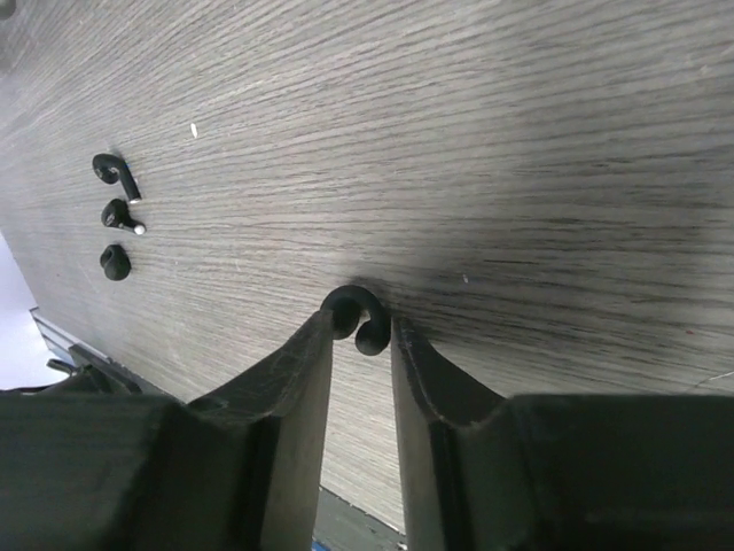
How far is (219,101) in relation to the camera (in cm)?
16.8

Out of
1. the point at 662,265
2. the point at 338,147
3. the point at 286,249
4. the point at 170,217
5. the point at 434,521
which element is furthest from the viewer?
the point at 170,217

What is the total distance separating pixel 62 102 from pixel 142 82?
11.5 centimetres

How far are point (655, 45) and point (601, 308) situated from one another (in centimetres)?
5.4

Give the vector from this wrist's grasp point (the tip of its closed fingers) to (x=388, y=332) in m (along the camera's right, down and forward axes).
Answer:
(0.009, 0.001, 0.001)

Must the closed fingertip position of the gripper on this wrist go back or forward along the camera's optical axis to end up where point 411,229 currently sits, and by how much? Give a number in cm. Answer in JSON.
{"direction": "back", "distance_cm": 1.8}

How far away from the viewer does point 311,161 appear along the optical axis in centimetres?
14.8

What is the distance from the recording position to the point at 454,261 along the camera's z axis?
0.413 feet

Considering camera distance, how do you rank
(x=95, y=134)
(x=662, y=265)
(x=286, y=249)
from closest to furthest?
(x=662, y=265) → (x=286, y=249) → (x=95, y=134)

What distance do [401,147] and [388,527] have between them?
0.18 metres

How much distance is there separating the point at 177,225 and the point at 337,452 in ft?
0.46

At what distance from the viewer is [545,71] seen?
0.09 meters

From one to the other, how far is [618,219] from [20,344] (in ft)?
2.75

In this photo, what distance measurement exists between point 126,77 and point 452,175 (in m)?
0.18

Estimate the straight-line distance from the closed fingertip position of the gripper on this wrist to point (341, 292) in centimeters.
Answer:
1.5

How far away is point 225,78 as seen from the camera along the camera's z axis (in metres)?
0.16

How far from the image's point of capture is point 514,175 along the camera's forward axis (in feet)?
0.34

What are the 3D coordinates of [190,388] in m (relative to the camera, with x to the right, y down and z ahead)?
(-0.128, 0.082, 0.322)

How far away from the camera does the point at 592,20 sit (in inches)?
3.27

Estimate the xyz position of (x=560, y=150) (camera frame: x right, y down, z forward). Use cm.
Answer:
(4.1, -2.7, 9.6)

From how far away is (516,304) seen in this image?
118 mm

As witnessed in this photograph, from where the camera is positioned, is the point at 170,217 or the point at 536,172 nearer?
the point at 536,172

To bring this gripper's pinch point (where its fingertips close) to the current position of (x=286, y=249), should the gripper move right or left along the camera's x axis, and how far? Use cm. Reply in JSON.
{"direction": "left", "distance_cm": 3.0}

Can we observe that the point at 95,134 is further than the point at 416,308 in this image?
Yes

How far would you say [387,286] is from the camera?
0.485 ft

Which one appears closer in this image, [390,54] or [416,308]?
[390,54]

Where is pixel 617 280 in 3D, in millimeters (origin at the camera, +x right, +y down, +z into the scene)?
(55, 1, 99)
